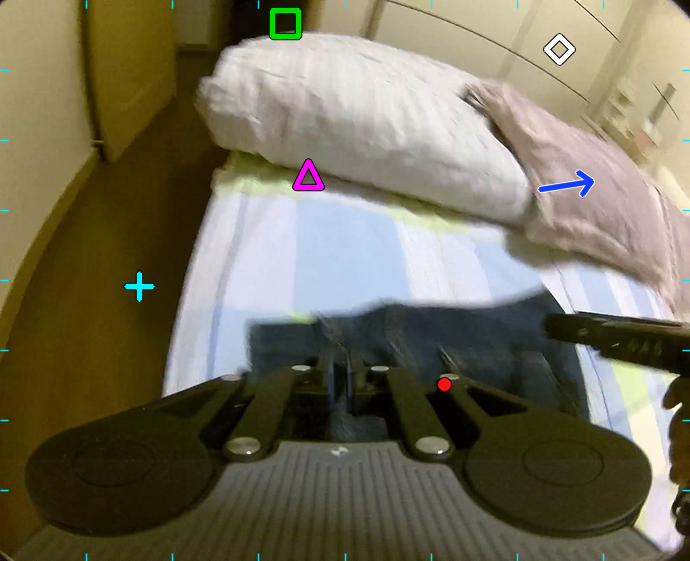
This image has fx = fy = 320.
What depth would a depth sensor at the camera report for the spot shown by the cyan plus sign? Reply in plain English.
Its depth is about 82.2 cm.
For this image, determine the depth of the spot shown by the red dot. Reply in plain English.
Depth: 8.5 cm.
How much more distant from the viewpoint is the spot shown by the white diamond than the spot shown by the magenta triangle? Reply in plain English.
The spot shown by the white diamond sits 86.9 cm further back.
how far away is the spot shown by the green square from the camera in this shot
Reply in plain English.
Roughly 192.4 cm.
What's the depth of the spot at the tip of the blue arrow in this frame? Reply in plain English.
It's 43.1 cm away.
